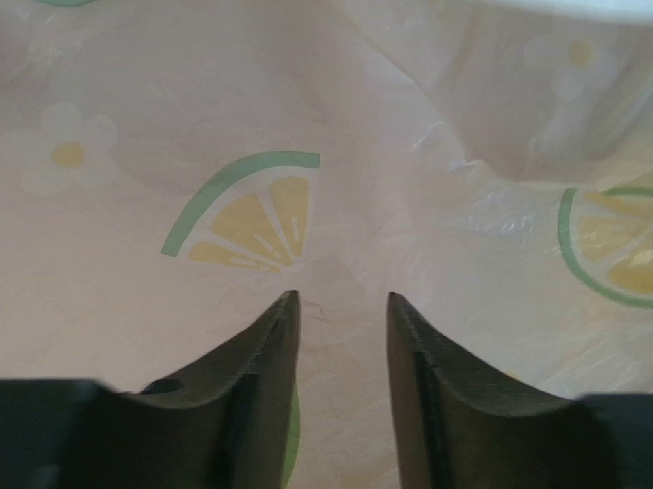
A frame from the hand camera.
### Is the point at (262, 233) in excess of 48 centimeters from the lens? Return a boolean.
false

### Is the point at (161, 363) in excess of 60 centimeters from the lens? Return a boolean.
false

### Is the point at (186, 28) in excess of 9 centimeters from the lens? Return a boolean.
true

### Is the point at (62, 73) in excess of 30 centimeters from the lens? Return a boolean.
false

### Is the point at (187, 276) in excess of 39 centimeters from the lens? Return a boolean.
false

### Is the point at (215, 106) in excess of 25 centimeters from the lens? Return a boolean.
false

